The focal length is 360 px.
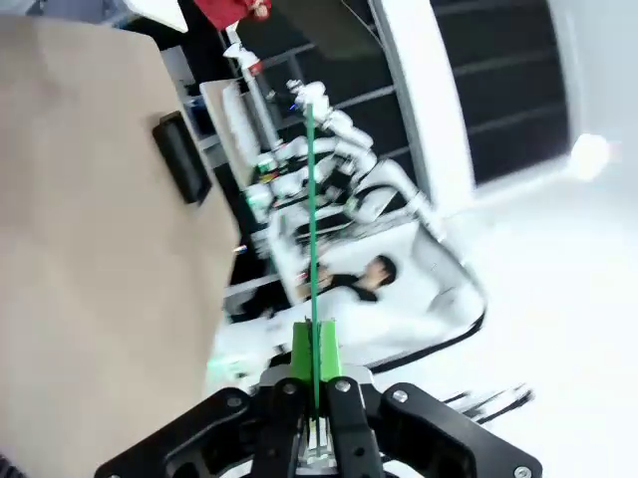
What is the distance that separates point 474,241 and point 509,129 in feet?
6.37

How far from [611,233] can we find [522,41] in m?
2.96

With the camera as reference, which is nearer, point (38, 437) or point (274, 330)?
point (38, 437)

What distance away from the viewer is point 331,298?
0.94 meters

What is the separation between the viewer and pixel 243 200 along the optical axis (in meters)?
1.90

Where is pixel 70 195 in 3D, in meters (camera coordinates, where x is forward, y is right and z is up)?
(0.331, -0.274, 0.054)

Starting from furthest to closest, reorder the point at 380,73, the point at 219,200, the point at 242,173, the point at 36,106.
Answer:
1. the point at 380,73
2. the point at 242,173
3. the point at 219,200
4. the point at 36,106

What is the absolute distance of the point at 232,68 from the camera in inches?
148.02

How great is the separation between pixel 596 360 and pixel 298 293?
2.61 metres

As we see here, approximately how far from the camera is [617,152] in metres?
3.87

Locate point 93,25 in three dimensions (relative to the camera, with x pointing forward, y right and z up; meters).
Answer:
(0.444, -0.381, 0.370)

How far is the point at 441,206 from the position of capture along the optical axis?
504.1 cm

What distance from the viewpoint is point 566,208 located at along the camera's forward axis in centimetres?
406.5

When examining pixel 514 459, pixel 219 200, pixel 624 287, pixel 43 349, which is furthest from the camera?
pixel 624 287

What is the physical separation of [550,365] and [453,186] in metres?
3.03

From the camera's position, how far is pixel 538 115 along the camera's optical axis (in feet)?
15.25

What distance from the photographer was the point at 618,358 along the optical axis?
2.22 metres

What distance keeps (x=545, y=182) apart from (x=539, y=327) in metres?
2.90

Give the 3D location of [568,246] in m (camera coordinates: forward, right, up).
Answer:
(3.538, 2.934, -0.024)

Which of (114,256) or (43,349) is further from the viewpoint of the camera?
(114,256)

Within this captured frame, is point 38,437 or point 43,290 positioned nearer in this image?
point 38,437

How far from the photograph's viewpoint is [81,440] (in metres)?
0.23

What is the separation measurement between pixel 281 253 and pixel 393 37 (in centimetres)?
330.3
